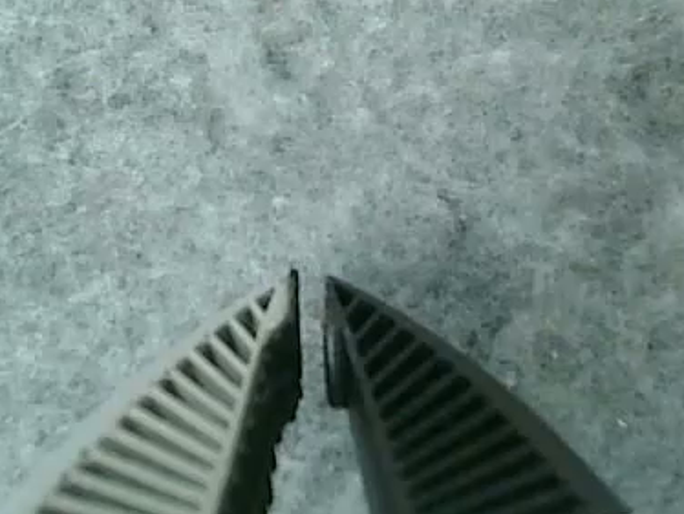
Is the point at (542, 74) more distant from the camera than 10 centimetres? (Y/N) Y.
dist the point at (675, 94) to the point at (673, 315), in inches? 1.7
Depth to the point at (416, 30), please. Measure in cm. 15.9
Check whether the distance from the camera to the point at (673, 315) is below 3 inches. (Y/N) N.
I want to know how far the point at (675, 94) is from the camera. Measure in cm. 15.4
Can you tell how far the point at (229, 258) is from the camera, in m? 0.159
